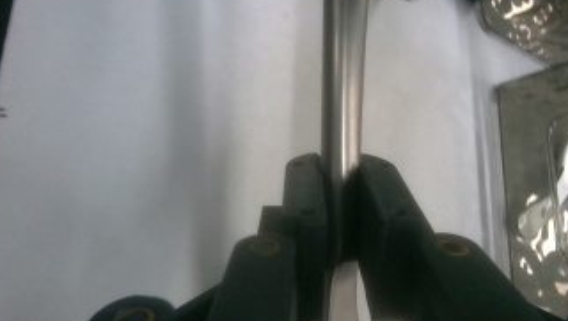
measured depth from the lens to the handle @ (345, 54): 79 mm
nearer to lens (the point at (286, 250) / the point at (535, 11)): The point at (286, 250)
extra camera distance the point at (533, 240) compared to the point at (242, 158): 74 mm
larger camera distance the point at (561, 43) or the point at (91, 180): The point at (561, 43)
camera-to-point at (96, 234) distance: 113 mm
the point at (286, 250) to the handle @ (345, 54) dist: 42 mm
